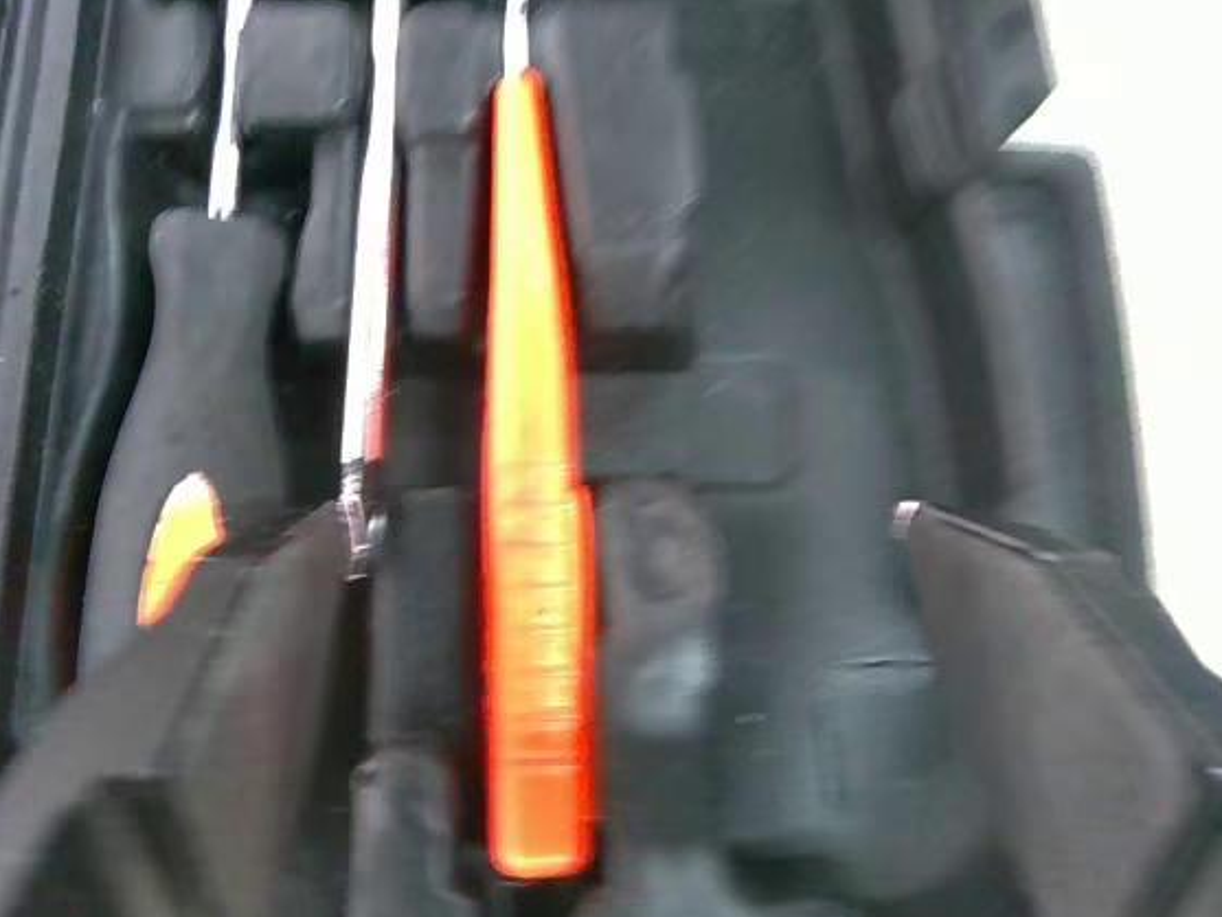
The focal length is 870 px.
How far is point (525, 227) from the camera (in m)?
0.115
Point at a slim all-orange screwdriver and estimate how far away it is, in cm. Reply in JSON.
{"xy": [534, 529], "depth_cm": 10.4}
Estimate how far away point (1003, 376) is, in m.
0.115
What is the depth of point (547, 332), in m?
0.111
